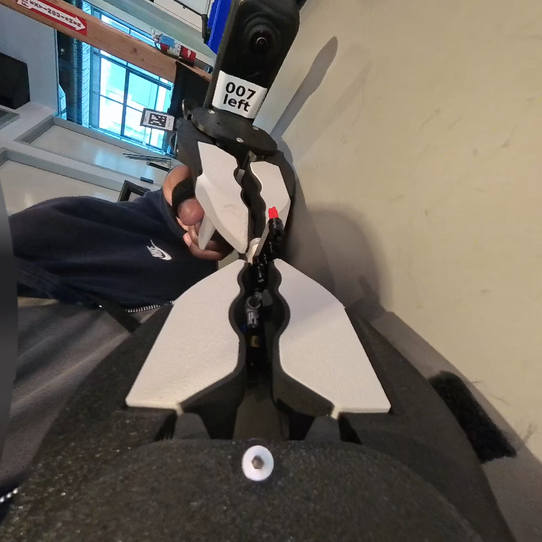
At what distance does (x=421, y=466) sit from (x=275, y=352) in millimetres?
40

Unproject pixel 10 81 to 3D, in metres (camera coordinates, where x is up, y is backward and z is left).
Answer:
(2.251, -3.071, 3.117)

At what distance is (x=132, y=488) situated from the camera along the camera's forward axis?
0.143 ft

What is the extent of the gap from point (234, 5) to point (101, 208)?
24.3cm

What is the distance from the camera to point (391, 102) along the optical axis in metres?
0.141

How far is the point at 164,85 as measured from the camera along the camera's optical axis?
433.9 centimetres

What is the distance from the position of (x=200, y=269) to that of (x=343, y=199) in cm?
24.6

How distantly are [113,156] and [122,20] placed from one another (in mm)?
2226

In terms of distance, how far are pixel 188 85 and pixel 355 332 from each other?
272.9 centimetres

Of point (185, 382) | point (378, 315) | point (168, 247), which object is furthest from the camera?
point (168, 247)

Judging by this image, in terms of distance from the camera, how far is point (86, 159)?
124.12 inches

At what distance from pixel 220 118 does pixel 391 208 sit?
6.42 inches

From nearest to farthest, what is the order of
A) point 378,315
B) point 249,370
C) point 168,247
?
point 378,315 < point 249,370 < point 168,247

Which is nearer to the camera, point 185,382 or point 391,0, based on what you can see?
point 185,382

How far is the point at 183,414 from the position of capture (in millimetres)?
59

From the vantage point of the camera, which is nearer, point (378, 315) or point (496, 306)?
point (496, 306)

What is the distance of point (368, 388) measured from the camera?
0.068 meters

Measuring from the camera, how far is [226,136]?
199 millimetres

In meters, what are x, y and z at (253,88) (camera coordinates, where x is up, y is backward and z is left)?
(0.143, -0.213, 0.015)

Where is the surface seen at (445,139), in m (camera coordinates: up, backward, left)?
(0.052, -0.110, -0.069)

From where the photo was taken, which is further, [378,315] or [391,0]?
[391,0]

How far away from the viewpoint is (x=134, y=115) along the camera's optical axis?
4417mm

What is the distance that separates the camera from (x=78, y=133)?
138.94 inches
